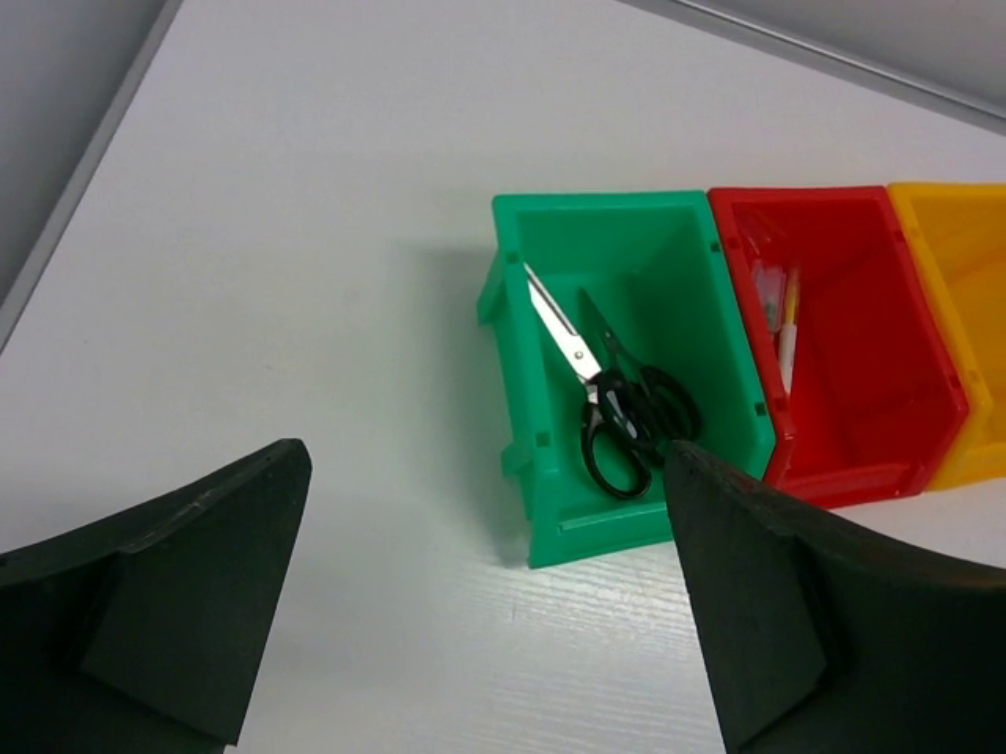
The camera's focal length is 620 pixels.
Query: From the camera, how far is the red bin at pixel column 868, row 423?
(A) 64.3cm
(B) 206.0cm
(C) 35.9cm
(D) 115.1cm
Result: (C) 35.9cm
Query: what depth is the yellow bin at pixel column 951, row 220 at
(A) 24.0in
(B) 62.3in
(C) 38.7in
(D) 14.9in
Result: (D) 14.9in
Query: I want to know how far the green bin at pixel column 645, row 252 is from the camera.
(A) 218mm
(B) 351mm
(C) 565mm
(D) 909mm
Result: (B) 351mm
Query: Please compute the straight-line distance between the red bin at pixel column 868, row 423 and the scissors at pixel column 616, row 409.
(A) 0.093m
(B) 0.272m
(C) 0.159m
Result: (C) 0.159m
